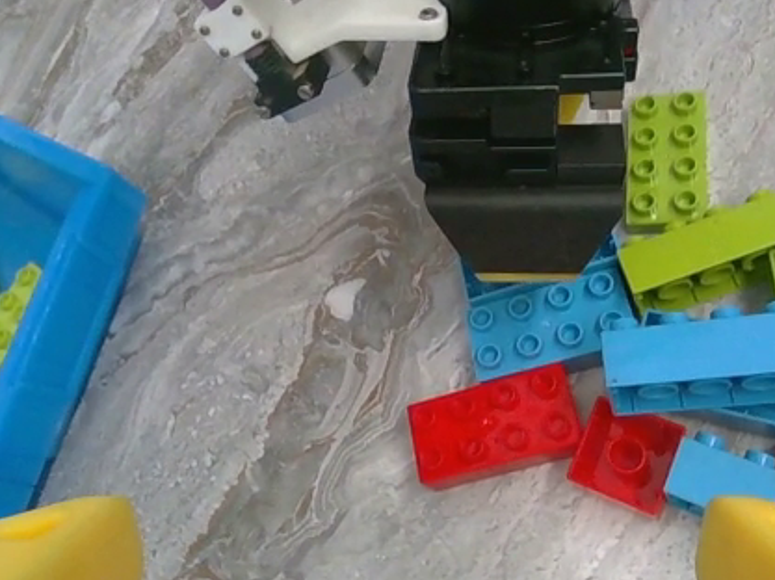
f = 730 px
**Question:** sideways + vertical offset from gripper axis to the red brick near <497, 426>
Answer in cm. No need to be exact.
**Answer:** right: 3, down: 10

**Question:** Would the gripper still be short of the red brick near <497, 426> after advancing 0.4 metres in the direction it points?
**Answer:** no

